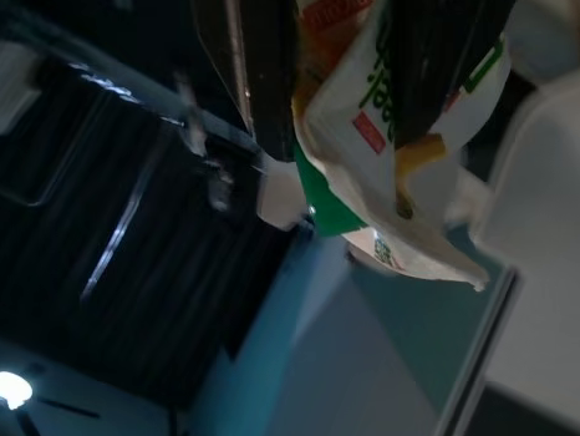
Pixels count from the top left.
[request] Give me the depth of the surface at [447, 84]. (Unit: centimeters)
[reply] 7.9 cm
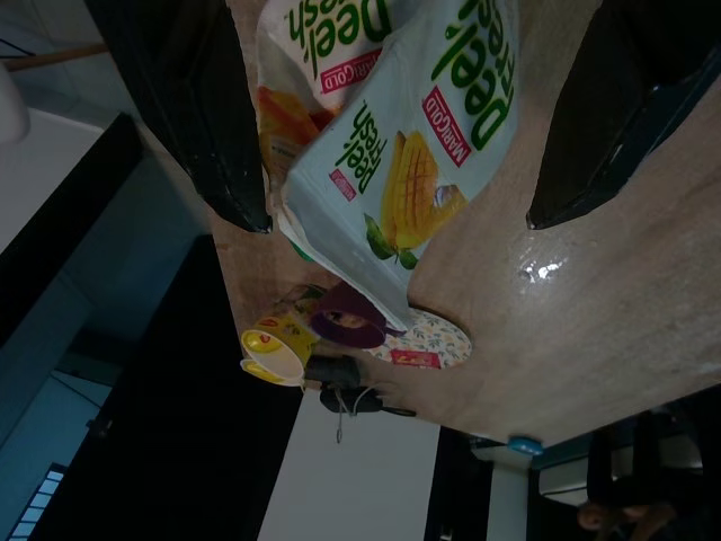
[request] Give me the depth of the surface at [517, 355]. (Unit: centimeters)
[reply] 58.9 cm
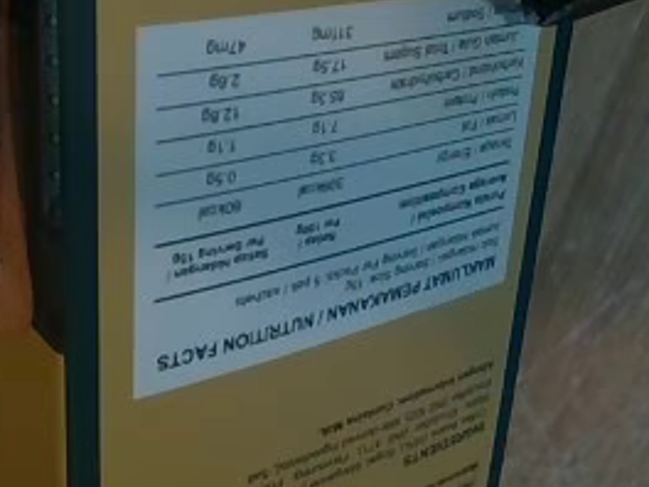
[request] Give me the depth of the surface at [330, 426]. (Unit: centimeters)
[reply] 12.9 cm
